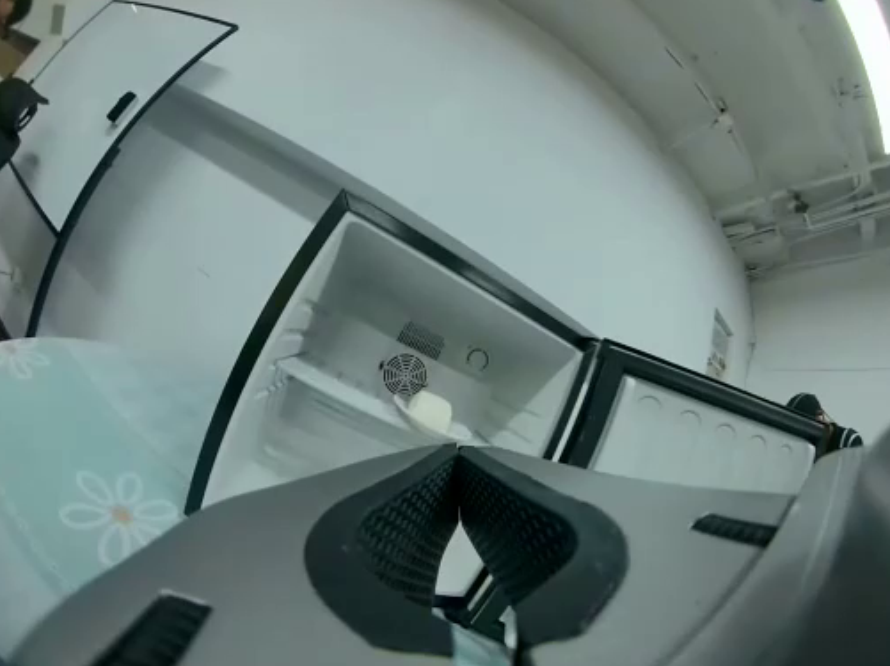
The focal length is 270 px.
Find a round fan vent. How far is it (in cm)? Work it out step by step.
Pixel: (402, 375)
Endpoints: (382, 375), (427, 375)
Apparent size = 427 − 382 = 45 px
Physical size ≈ 8.1 cm
Distance = focal length × physical size / apparent size = 270 × 8.1 / 45 = 48.6 cm
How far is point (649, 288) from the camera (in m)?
1.149
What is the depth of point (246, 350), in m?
0.238
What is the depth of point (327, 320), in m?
0.438
